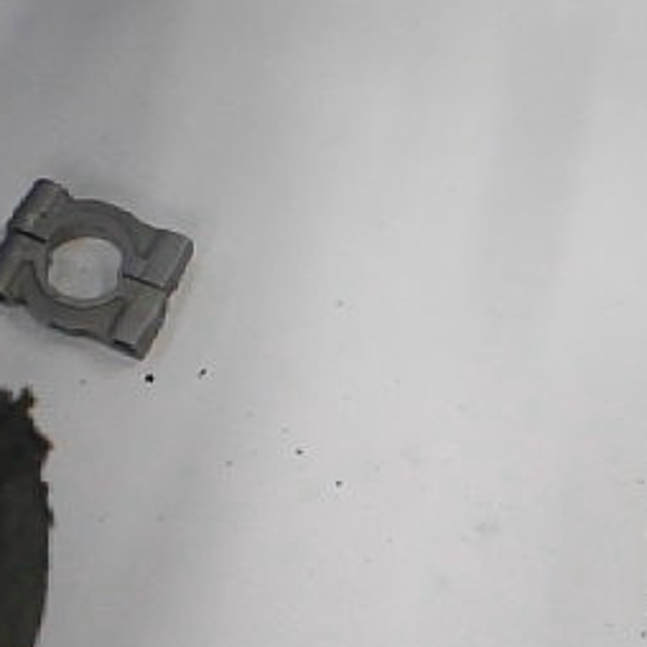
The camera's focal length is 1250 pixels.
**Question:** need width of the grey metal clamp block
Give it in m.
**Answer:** 0.052 meters

